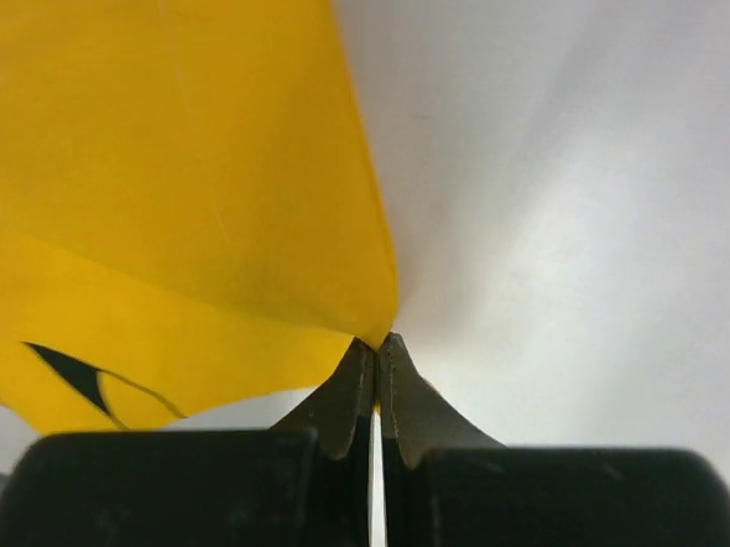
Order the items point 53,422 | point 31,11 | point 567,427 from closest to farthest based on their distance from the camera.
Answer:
point 31,11 → point 567,427 → point 53,422

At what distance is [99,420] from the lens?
279 mm

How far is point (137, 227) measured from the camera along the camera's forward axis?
208mm

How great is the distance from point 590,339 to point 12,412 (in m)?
0.325

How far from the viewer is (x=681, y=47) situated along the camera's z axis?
0.164 m

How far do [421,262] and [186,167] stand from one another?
0.106 meters

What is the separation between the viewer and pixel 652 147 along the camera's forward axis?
0.183m

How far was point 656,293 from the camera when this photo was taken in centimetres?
21.9

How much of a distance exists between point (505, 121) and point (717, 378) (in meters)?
0.177

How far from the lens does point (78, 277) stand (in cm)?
22.7

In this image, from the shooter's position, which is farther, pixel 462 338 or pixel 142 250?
pixel 462 338

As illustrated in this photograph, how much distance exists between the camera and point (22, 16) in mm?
160

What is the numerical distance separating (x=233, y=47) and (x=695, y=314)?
23.0 cm

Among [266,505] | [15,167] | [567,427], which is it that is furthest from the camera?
[567,427]

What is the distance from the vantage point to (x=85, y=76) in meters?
0.171

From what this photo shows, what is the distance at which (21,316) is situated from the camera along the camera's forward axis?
0.239m

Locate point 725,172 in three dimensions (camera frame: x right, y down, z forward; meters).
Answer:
(0.141, -0.039, 0.185)

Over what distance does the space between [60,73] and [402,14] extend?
0.398 feet

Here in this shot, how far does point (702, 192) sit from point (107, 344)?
281mm

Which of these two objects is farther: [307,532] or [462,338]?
[462,338]

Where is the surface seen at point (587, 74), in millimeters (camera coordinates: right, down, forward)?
(79, -71, 171)

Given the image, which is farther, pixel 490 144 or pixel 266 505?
pixel 490 144

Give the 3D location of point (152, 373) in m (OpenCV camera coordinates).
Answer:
(-0.111, 0.052, 0.254)
